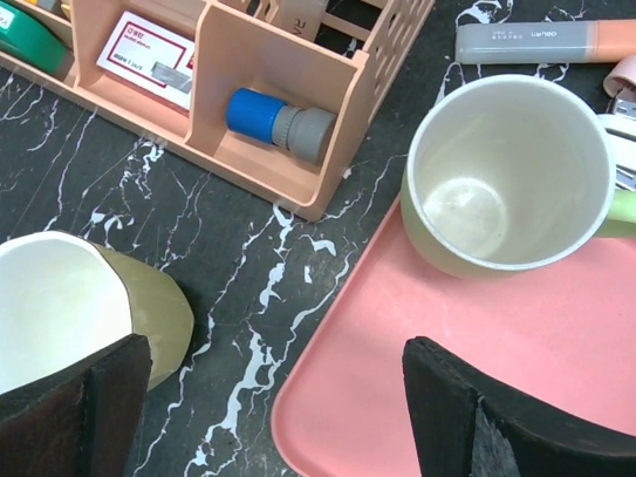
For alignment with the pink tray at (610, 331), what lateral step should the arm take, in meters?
Best guess: 0.187 meters right.

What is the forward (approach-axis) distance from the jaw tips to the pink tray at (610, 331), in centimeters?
Roughly 8.1 centimeters ahead of the tips.

